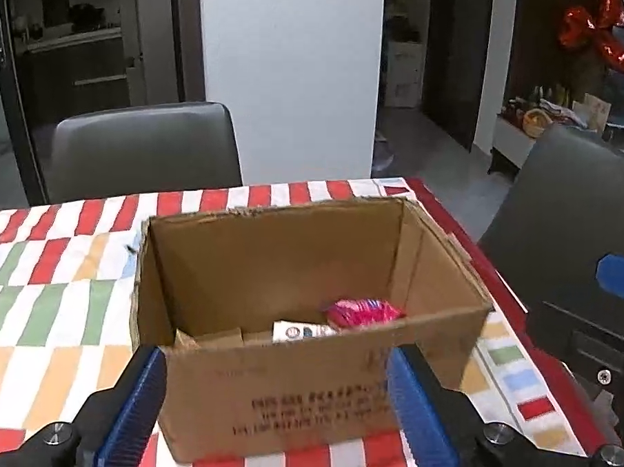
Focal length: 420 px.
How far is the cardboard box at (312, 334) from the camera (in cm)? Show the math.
Real size ≈ 19.5 cm
Opposite edges: (299, 206), (324, 444)
Size in pixels = √((324 - 299)² + (444 - 206)²) = 239 px
Depth = focal length · real size / size in pixels = 420 · 19.5 / 239 = 34.3 cm
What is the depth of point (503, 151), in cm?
222.2
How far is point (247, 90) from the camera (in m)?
1.333
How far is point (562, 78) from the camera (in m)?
2.074
